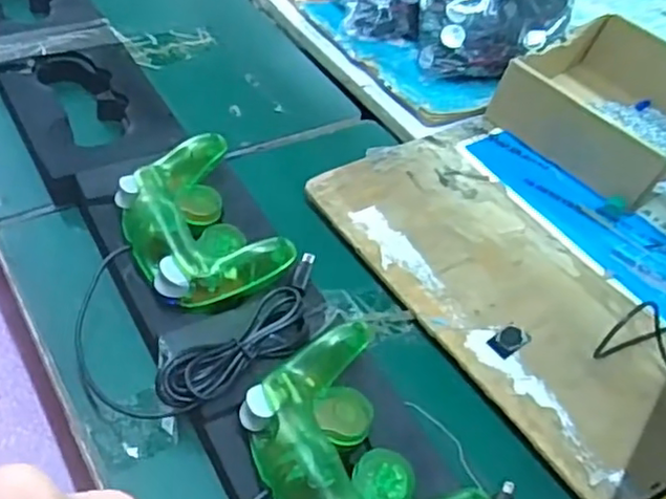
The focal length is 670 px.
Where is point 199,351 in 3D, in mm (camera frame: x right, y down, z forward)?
(-86, 66, 425)

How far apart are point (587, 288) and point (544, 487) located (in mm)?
191

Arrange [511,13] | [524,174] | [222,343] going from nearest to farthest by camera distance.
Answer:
[222,343] < [524,174] < [511,13]

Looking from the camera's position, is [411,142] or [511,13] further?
[511,13]

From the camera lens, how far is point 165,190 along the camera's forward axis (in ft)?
1.640

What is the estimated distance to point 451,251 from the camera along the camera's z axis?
0.591 m

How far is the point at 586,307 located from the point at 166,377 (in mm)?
353

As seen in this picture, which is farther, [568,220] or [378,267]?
[568,220]

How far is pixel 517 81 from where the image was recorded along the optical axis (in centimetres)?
69.7

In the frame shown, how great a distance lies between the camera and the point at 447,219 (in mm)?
616

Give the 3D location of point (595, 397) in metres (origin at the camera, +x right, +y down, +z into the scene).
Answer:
(0.187, 0.107, 0.525)

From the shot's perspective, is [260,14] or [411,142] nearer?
[411,142]

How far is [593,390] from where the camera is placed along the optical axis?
52.9 centimetres

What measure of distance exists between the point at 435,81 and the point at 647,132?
0.231m

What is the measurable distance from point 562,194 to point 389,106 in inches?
7.47

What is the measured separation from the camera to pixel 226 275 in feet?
1.559

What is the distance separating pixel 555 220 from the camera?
0.650 meters

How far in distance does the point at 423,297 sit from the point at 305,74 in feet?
1.065

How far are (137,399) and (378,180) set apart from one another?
0.983 ft

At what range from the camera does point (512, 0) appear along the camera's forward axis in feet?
2.468

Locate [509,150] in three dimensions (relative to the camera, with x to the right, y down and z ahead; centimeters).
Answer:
(17.3, -10.0, 70.0)

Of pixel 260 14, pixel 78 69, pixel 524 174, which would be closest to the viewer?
pixel 78 69

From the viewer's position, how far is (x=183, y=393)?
40.8cm
